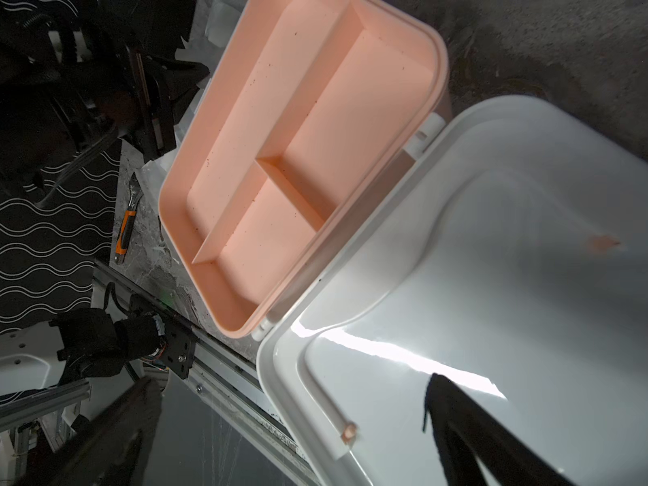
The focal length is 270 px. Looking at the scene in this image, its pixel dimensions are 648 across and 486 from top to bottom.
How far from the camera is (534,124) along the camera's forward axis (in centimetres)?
13.9

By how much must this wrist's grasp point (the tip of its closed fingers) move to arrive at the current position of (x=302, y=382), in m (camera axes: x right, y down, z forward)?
(-0.007, 0.043, 0.097)

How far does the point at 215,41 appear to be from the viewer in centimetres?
39.2

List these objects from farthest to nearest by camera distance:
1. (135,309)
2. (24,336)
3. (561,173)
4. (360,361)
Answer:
(135,309), (24,336), (360,361), (561,173)

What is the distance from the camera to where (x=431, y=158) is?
0.502 feet

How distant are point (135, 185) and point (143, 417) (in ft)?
1.754

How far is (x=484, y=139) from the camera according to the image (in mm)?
148

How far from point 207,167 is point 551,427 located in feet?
0.934

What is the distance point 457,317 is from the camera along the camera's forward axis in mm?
159

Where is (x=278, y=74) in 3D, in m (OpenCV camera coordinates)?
(-0.036, -0.119, 0.202)

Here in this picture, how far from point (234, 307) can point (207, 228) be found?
78 millimetres

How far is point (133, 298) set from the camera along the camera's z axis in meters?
0.484

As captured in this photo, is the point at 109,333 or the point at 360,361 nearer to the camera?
the point at 360,361

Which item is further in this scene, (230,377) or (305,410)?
(230,377)

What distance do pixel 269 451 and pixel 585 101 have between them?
438 mm

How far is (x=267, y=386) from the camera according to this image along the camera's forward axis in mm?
188

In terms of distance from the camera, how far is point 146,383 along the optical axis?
0.084 meters

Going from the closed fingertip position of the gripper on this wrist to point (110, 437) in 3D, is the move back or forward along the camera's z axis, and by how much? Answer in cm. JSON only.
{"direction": "back", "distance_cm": 2.9}

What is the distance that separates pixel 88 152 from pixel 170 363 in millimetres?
337

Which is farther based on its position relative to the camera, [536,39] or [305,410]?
[536,39]

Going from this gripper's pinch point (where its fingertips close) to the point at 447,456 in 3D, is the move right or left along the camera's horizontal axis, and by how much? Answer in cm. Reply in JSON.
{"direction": "right", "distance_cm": 4.7}

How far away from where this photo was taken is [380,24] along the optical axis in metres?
0.152

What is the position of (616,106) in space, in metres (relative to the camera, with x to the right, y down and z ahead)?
(0.195, -0.086, 0.203)

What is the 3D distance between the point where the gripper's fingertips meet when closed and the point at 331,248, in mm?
90

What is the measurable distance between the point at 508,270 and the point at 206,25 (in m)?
0.499

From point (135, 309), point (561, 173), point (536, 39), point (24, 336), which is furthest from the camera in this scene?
point (135, 309)

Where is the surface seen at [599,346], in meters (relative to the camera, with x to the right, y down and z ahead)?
(0.122, 0.043, 0.137)
